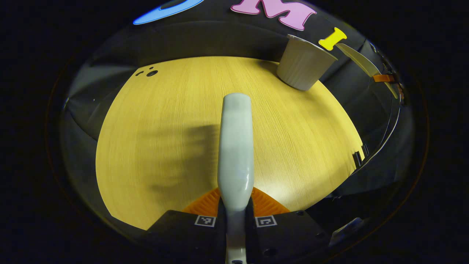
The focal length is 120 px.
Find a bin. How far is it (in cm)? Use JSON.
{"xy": [303, 65], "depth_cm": 28.6}
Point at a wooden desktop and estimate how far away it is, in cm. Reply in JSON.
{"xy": [161, 124], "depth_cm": 24.0}
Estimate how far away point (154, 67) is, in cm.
35.8
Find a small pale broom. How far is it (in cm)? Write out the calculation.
Position in the image: (235, 143)
Edges: (217, 178), (254, 178)
Size in pixels = 254 − 217 = 37 px
Actual size ≈ 3.3 cm
Depth = focal length × actual size ÷ size in pixels = 120 × 3.3 ÷ 37 = 10.7 cm
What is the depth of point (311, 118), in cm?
32.4
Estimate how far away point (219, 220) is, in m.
0.065
